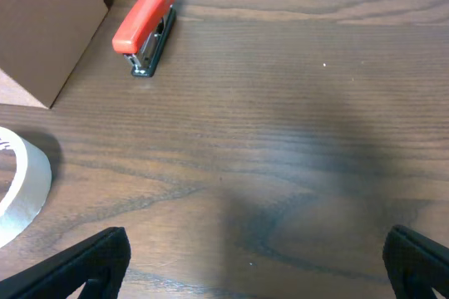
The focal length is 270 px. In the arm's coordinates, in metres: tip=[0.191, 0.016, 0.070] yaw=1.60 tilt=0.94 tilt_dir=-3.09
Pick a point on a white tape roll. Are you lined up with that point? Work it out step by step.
White tape roll: at (13, 214)
Where the gripper would land, going straight down: (259, 269)
Error right in the picture: about -0.159 m
Error up in the picture: about 0.031 m
Picture right, in the arm's axes = (cos(yaw), sin(yaw)) = (cos(1.60), sin(1.60)) = (-0.029, 1.000)
Picture up, in the arm's axes = (-sin(yaw), cos(yaw)) = (-1.000, -0.029)
Move = error right * picture right + error up * picture up = -0.159 * (-0.029, 1.000) + 0.031 * (-1.000, -0.029) = (-0.026, -0.160) m
Goal = tip + move = (0.191, 0.016) + (-0.026, -0.160) = (0.165, -0.144) m
Length of the move = sqrt((-0.026)^2 + (-0.160)^2) = 0.162 m
Lined up (within 0.02 m)? 0.162 >= 0.02, so no
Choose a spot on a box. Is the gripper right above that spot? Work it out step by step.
Box: at (43, 29)
Where the gripper would land, going straight down: (259, 269)
Error right in the picture: about -0.174 m
Error up in the picture: about 0.174 m
Picture right, in the arm's axes = (cos(yaw), sin(yaw)) = (cos(1.60), sin(1.60)) = (-0.029, 1.000)
Picture up, in the arm's axes = (-sin(yaw), cos(yaw)) = (-1.000, -0.029)
Move = error right * picture right + error up * picture up = -0.174 * (-0.029, 1.000) + 0.174 * (-1.000, -0.029) = (-0.169, -0.179) m
Goal = tip + move = (0.191, 0.016) + (-0.169, -0.179) = (0.022, -0.163) m
Length of the move = sqrt((-0.169)^2 + (-0.179)^2) = 0.246 m
Lined up (within 0.02 m)? 0.246 >= 0.02, so no
